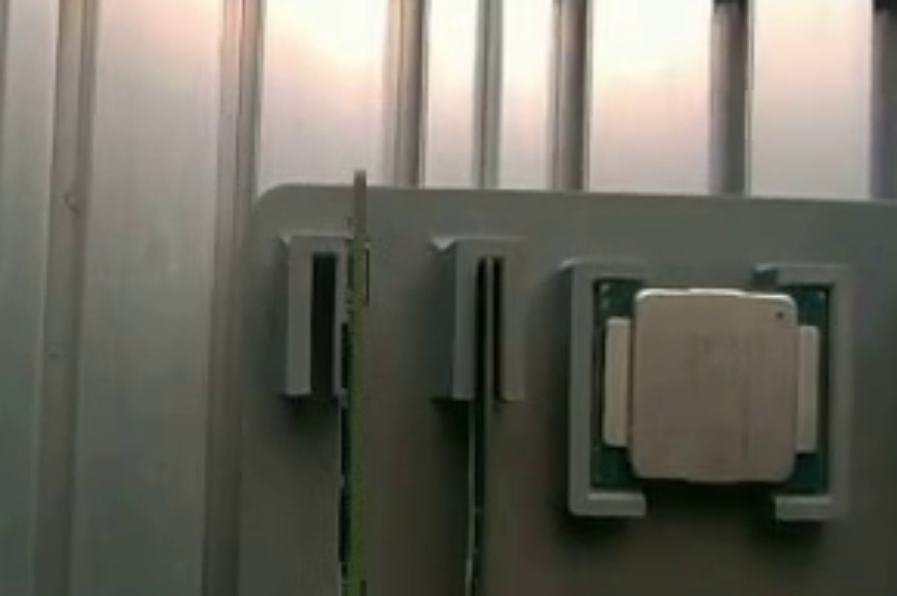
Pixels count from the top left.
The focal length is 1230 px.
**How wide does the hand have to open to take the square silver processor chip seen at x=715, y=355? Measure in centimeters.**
3.7 centimeters.

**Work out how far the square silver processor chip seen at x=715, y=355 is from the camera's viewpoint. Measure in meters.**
0.273 meters.

